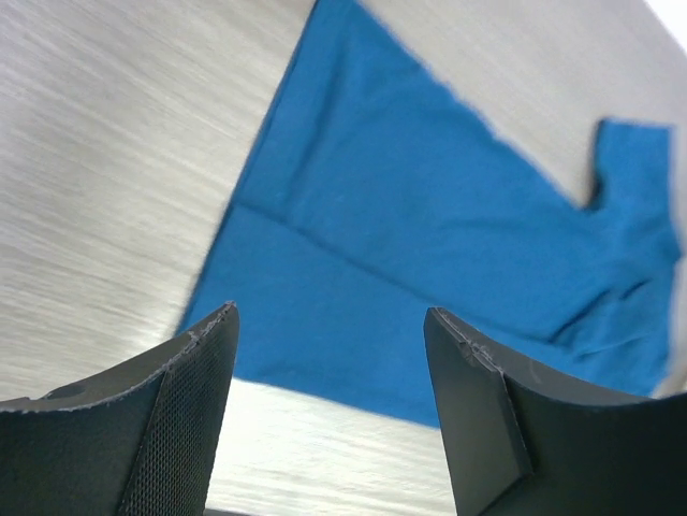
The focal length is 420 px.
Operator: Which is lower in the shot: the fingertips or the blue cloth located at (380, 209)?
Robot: The fingertips.
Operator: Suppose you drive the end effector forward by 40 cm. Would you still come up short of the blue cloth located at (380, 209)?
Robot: No.
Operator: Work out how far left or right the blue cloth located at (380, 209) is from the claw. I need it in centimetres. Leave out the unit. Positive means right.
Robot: +3.7
